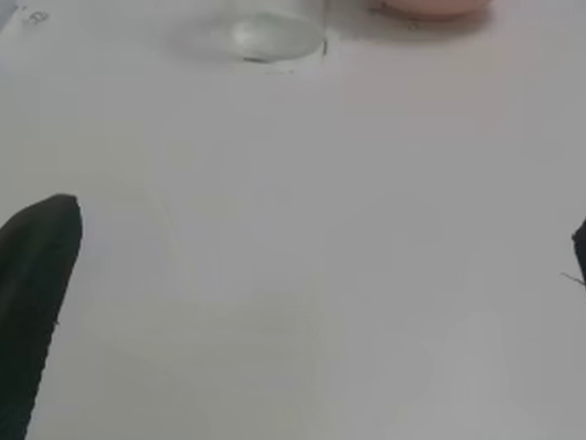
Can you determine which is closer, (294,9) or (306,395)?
(306,395)

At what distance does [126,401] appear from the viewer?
0.25 meters

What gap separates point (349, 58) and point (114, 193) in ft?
0.68

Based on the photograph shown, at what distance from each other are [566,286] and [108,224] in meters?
0.22

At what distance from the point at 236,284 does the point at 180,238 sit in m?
0.04

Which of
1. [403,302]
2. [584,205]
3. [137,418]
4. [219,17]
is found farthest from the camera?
[219,17]

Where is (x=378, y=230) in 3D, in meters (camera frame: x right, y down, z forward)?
(0.042, 0.005, 0.335)

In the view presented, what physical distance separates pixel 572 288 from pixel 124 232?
213 mm

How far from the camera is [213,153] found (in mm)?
379

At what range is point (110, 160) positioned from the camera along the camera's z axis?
0.37 m

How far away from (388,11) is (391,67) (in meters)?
0.09

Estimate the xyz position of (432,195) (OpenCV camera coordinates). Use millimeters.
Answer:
(74, -13, 360)

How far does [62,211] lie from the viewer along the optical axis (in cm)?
11.3

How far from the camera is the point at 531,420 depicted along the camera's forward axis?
0.25 metres

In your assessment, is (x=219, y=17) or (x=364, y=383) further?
(x=219, y=17)

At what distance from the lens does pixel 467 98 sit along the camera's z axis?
1.448ft

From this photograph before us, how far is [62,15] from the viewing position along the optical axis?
0.51 meters

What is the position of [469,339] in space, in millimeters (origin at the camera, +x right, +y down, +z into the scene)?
(74, 51, 283)

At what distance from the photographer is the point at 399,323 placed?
288 mm

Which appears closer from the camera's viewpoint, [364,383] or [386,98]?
[364,383]

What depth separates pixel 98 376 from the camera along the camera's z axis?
25.9 centimetres

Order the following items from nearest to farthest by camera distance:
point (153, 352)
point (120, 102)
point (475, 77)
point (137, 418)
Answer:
point (137, 418) < point (153, 352) < point (120, 102) < point (475, 77)

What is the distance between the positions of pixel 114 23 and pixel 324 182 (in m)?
0.24
